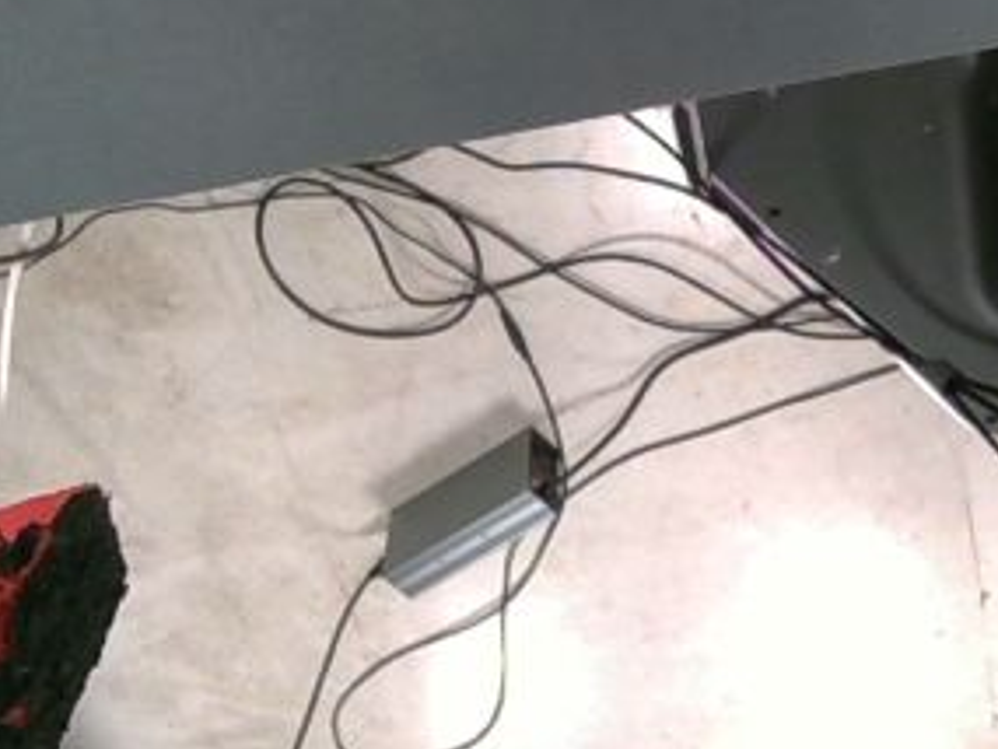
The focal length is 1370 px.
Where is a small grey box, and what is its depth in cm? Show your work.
Pixel: (499, 495)
Edges: (447, 476), (489, 549)
Size in pixels = √((489 − 447)² + (549 − 476)²) = 84 px
True size ≈ 10.2 cm
Distance = focal length × true size / size in pixels = 1370 × 10.2 / 84 = 166.4 cm
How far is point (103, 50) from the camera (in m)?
0.271
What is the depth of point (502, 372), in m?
1.531
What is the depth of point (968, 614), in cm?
180.1
